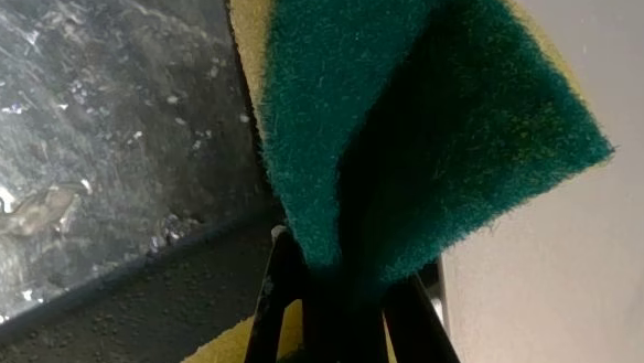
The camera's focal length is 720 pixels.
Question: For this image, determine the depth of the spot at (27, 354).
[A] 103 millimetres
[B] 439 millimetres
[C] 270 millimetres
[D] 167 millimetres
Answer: B

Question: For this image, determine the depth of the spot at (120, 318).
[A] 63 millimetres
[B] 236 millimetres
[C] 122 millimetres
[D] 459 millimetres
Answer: D

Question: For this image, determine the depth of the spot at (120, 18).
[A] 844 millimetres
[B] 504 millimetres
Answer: B

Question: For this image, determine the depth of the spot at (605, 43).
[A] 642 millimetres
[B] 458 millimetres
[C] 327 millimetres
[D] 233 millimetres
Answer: B

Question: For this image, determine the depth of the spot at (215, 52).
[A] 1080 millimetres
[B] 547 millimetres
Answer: B

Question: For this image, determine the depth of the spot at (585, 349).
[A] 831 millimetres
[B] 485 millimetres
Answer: B

